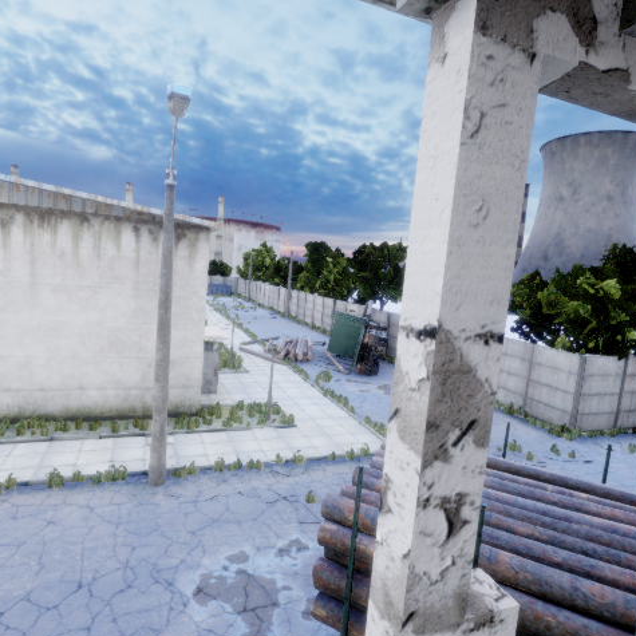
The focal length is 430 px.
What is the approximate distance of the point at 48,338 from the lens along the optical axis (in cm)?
1573

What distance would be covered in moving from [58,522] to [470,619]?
11267mm

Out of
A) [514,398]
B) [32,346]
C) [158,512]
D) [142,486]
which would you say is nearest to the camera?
[158,512]

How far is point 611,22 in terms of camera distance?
2021mm

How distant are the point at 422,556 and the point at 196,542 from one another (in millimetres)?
9619

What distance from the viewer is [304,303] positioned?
179 ft

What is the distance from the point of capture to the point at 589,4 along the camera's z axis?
1.96 metres

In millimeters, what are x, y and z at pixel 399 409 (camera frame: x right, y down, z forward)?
(403, 454, 2129)

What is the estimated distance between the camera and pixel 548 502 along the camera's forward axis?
20.4 feet

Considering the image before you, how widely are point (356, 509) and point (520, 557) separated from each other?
6.18 ft

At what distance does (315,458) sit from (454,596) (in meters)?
13.4

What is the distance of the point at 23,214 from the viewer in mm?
14950

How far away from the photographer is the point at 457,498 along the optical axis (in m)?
2.06

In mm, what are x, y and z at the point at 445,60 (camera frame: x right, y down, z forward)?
(561, -1135, 1915)

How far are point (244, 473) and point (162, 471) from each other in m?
2.55

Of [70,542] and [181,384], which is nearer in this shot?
[70,542]

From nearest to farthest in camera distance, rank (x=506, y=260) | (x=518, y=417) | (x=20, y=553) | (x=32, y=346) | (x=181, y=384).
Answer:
(x=506, y=260), (x=20, y=553), (x=32, y=346), (x=181, y=384), (x=518, y=417)

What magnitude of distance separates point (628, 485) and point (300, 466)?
1170cm

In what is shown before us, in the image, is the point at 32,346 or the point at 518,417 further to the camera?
the point at 518,417

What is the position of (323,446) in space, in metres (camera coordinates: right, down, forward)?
(0.19, 4.91, 16.28)

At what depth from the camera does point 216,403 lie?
18.9m

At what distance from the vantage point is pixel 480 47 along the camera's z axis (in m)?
1.78

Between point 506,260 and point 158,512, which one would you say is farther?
point 158,512
